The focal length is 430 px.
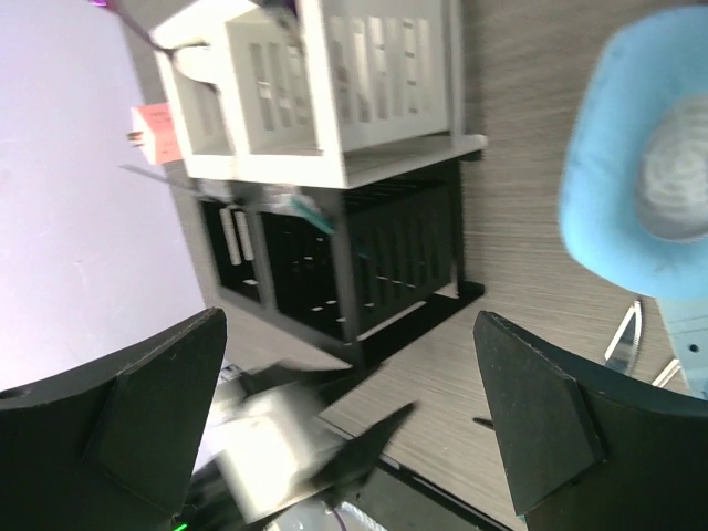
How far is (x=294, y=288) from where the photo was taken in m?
0.31

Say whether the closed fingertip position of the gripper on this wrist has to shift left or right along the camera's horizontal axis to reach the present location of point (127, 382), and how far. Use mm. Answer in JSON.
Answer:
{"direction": "left", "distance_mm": 43}

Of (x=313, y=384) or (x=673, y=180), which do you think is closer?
(x=673, y=180)

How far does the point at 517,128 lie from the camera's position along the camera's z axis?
0.27 meters

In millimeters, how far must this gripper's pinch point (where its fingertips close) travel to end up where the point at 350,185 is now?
87

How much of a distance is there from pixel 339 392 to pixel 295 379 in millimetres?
33

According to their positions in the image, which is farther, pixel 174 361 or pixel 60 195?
pixel 60 195

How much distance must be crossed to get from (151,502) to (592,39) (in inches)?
10.80

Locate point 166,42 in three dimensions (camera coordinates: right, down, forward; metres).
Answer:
(-0.131, -0.154, 0.297)

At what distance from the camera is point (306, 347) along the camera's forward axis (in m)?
0.57

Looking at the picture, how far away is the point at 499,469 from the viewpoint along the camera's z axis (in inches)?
14.98

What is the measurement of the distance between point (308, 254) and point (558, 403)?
23.7 centimetres

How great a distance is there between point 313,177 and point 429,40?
0.11 metres

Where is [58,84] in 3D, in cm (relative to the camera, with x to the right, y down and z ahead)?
(-45.3, -27.5, 65.2)

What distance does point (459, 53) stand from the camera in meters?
0.28

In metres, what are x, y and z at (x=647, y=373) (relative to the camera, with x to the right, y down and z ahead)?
(0.177, 0.066, 0.260)

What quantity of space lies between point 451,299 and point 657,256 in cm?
15.6

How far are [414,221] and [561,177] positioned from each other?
9.2cm

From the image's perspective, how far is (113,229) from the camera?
2.358 ft

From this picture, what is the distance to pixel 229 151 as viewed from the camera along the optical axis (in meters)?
0.31

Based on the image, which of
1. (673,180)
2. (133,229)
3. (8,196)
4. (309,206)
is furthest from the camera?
(133,229)

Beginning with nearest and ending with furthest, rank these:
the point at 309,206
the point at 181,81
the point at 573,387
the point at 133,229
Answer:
the point at 573,387 → the point at 309,206 → the point at 181,81 → the point at 133,229

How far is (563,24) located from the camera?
233mm

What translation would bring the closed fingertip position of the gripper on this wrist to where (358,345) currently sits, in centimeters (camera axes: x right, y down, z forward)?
(0.5, 2.8, 9.8)

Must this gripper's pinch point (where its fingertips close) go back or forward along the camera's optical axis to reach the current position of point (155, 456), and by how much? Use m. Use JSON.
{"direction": "back", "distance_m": 0.052}

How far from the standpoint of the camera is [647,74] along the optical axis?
15.4 centimetres
